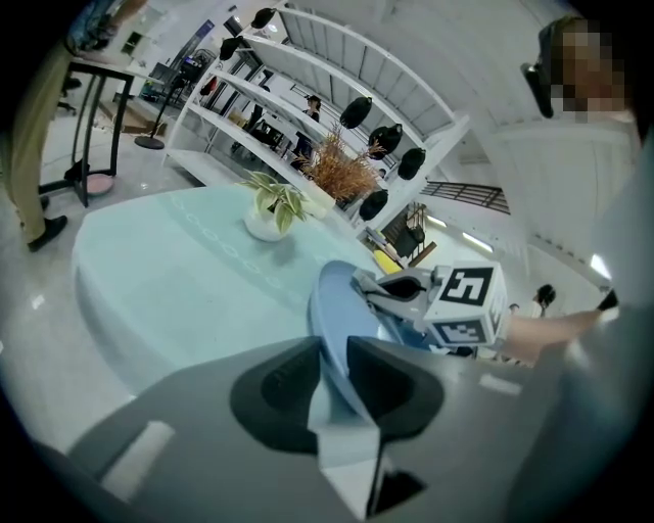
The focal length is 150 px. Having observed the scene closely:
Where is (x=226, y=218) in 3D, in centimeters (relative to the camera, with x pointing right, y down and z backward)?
(-13.1, -5.4, -17.0)

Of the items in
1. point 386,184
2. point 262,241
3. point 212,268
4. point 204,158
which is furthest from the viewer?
point 204,158

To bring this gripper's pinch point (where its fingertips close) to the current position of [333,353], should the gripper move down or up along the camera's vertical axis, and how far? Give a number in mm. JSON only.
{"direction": "down", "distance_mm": 21}

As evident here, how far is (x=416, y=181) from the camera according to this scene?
126.9 centimetres

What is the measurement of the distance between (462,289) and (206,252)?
258 mm

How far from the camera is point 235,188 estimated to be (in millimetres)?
238

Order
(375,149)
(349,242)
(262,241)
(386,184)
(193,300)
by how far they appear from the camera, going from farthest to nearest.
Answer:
1. (386,184)
2. (349,242)
3. (375,149)
4. (262,241)
5. (193,300)

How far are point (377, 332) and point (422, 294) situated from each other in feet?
0.286

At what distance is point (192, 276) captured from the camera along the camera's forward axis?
95mm

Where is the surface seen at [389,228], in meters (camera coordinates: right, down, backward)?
(1.776, -0.957, -4.374)

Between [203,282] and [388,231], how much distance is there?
15.301 feet

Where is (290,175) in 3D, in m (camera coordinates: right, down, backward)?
(-0.283, -0.612, -1.004)

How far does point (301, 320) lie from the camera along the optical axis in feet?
0.477

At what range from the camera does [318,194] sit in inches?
16.16

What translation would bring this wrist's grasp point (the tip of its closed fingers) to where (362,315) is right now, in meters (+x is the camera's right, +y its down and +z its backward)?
(0.040, 0.029, -0.112)

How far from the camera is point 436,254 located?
4.204 m

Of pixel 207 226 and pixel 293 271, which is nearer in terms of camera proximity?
pixel 207 226

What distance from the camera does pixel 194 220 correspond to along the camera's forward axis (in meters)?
0.129

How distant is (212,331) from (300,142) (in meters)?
2.569

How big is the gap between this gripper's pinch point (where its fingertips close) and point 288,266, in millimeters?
115

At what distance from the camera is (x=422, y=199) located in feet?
15.898

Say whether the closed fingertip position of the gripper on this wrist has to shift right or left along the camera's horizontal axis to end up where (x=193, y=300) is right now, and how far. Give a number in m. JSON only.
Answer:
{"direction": "left", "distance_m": 0.103}

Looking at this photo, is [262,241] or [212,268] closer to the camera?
[212,268]

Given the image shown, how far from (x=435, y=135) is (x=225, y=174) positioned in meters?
2.089

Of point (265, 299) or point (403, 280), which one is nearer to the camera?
point (265, 299)

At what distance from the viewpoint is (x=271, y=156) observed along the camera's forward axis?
1.004m

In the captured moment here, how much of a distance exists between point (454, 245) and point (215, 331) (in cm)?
538.0
